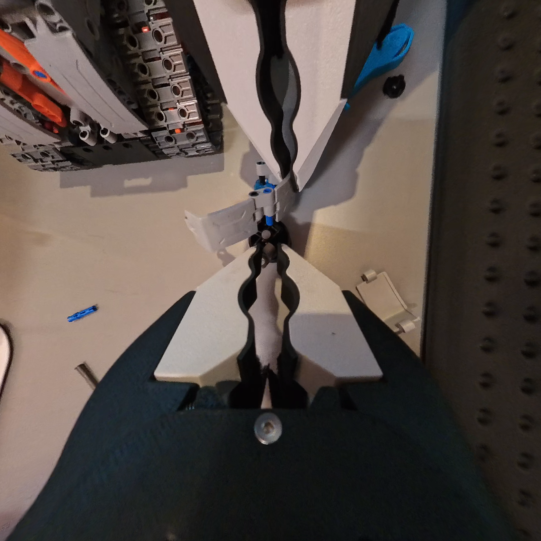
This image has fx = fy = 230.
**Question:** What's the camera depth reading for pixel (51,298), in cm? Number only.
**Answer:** 20.1

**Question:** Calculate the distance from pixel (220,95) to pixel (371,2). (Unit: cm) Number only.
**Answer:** 7.0

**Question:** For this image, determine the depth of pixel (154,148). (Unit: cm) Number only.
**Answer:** 17.2

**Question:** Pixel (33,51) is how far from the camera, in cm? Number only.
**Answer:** 10.3

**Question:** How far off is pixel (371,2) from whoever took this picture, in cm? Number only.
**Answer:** 7.6

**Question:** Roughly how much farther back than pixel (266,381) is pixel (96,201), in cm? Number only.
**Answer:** 2.8

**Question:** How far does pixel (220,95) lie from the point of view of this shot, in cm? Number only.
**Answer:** 11.3

